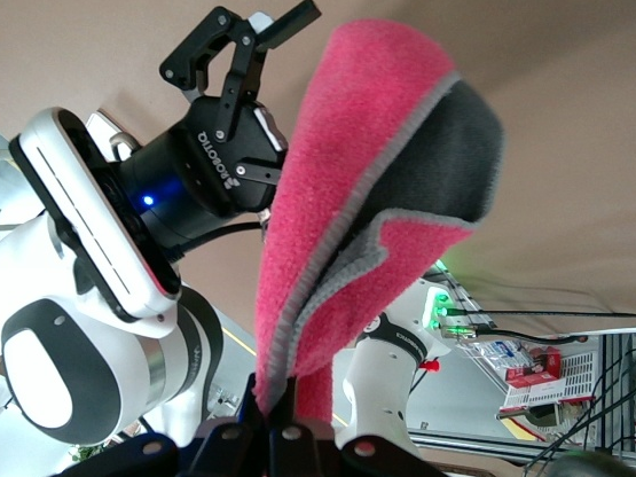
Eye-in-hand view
The camera's distance to point (x=570, y=258) is greater than its distance to point (x=86, y=384) by 0.363 m.
Measured from the camera, point (x=440, y=108) is 0.192 m away.
From where the picture was taken, point (x=605, y=31) is about 0.439 m away.
Depth-wise, point (x=428, y=32) exceeds point (x=276, y=197) by 0.344 m.
Point (x=10, y=237) lies at roughly 0.321 m from the camera.
Taking depth into account, point (x=10, y=237) and point (x=276, y=197) are 0.270 m apart.
Straight-line distance, point (x=440, y=108) to point (x=605, y=31): 0.367 m.
Point (x=86, y=384) lies at a distance from point (x=428, y=32) of about 0.485 m.
